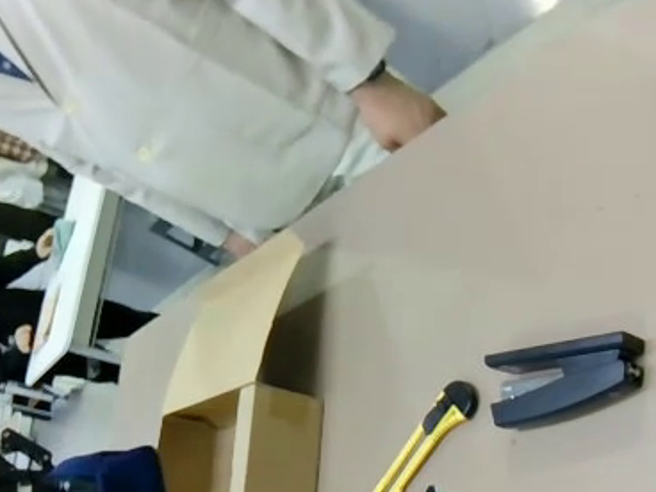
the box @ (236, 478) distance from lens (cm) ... 59.0
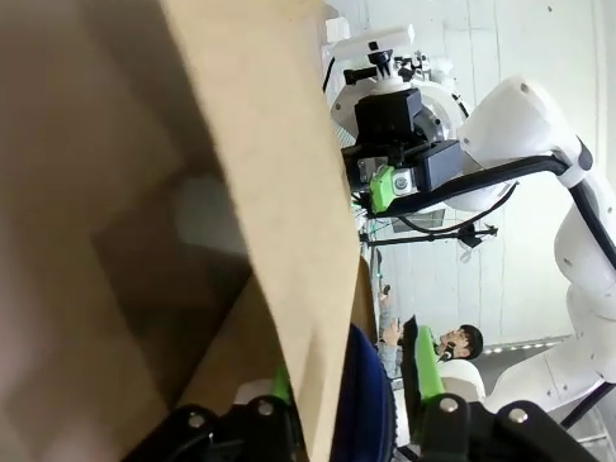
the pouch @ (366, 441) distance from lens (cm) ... 24.9
